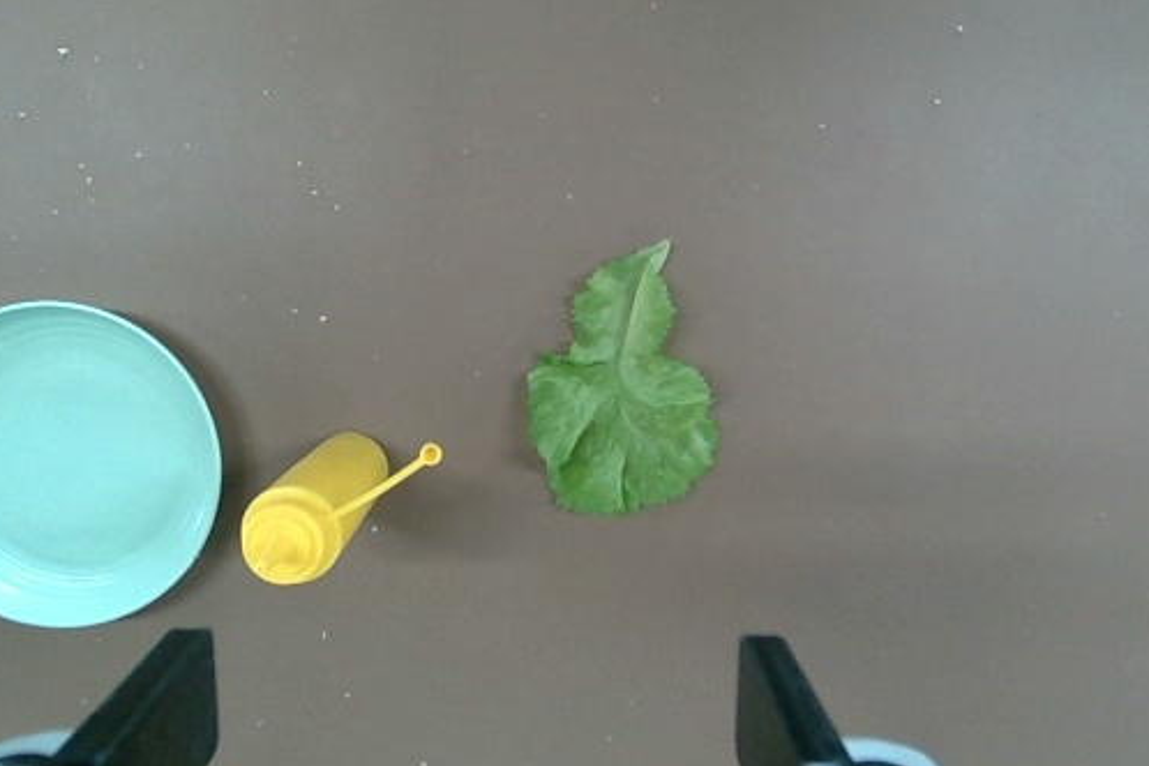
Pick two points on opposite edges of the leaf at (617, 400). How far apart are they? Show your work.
Physical size ~ 13.7 cm
Edges: (586, 289), (647, 506)
Apparent size = sqrt((647 - 586)**2 + (506 - 289)**2) = 225 px
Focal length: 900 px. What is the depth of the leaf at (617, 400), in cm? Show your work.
Depth = focal length * physical size / apparent size = 900 * 13.7 / 225 = 54.8 cm
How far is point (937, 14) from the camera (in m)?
0.527
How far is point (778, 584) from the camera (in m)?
0.557
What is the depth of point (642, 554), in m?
0.556
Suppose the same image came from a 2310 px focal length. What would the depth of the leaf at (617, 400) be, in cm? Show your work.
Depth = focal length * physical size / apparent size = 2310 * 13.7 / 225 = 140.7 cm
